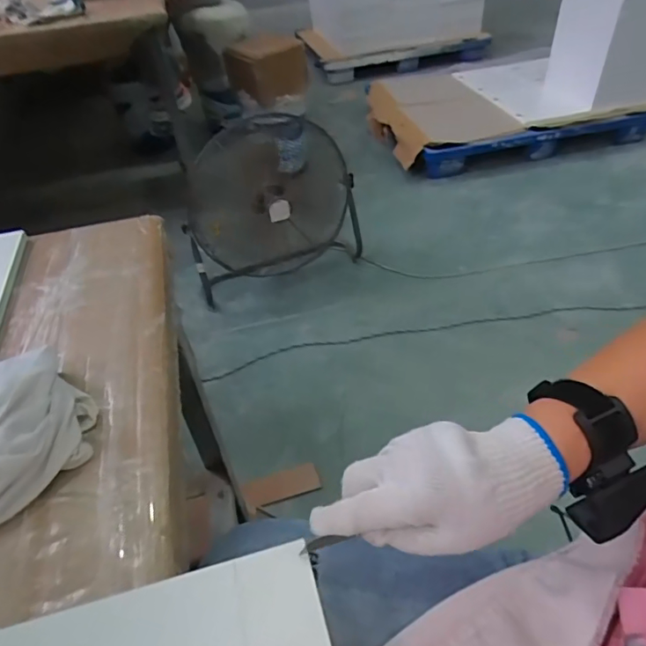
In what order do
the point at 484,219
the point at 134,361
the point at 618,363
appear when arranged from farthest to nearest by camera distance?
1. the point at 484,219
2. the point at 134,361
3. the point at 618,363

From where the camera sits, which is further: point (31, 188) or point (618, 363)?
point (31, 188)

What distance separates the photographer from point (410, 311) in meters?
1.62

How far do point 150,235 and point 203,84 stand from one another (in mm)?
2277

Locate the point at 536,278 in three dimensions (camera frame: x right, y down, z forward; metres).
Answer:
(0.727, -0.151, 1.702)

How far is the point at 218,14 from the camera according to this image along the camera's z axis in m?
2.24

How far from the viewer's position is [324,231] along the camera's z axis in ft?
5.82

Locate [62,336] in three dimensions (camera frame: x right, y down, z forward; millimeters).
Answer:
(-269, 14, 517)

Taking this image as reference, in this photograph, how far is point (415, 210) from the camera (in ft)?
6.79

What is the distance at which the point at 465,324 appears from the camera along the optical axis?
1.57m

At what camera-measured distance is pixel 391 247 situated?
1.91m

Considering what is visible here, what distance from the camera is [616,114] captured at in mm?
2153

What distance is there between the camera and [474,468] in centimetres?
29.7

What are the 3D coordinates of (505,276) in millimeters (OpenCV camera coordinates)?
(628, -159, 1717)

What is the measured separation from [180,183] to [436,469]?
198.3 centimetres

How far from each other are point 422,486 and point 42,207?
7.963 ft

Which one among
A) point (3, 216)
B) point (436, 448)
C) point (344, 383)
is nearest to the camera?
point (436, 448)

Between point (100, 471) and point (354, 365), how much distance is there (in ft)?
3.63

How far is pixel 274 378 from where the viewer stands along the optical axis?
1.46 m

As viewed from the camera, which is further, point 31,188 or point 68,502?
point 31,188

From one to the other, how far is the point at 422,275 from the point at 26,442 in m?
1.51

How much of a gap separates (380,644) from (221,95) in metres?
2.75
